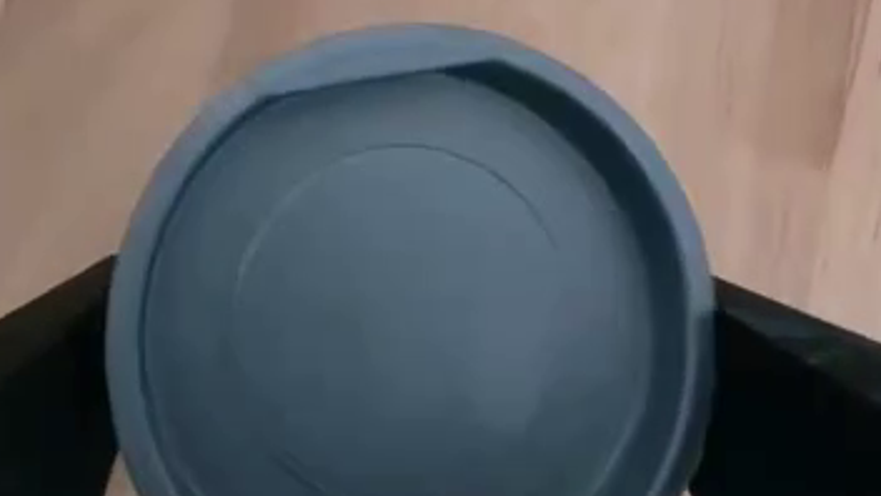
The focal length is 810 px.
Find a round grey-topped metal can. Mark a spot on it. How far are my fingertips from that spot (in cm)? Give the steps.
Where the fingertips would meet: at (400, 282), depth ~ 10.9 cm
Round grey-topped metal can: at (406, 334), depth ~ 8.7 cm
Forward = object depth - fingertip depth = 8.7 - 10.9 = -2.2 cm
Right of the fingertips ~ -0.1 cm
Down from the fingertips ~ 0.2 cm
Total distance = sqrt(forward**2 + right**2 + down**2) = sqrt((-2.2)**2 + (-0.1)**2 + 0.2**2) = 2.2 cm
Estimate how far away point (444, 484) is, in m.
0.086
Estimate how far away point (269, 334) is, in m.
0.086
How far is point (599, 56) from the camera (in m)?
0.178
